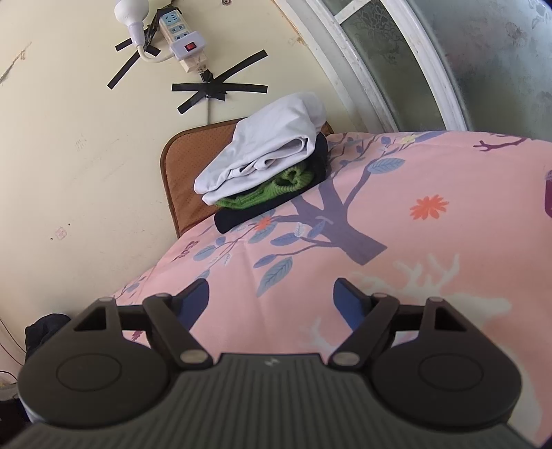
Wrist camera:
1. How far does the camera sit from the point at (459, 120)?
297 millimeters
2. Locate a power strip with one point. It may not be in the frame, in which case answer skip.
(183, 41)
